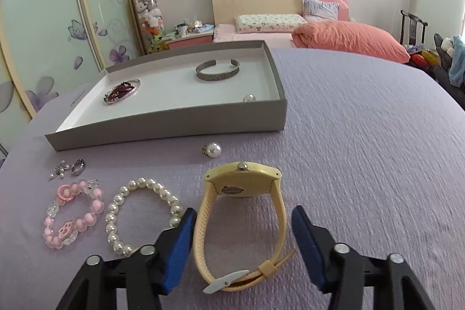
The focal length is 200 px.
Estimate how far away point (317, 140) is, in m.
0.174
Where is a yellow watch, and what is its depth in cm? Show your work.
Pixel: (237, 178)
Edge pixels: (193, 234), (286, 217)
Apparent span = √((286 − 193)² + (234 − 217)²) = 95 px
Real span ≈ 5.2 cm
Distance from the camera = focal length × real span ÷ apparent span = 200 × 5.2 ÷ 95 = 10.9 cm
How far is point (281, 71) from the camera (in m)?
0.272
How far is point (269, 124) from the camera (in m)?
0.175
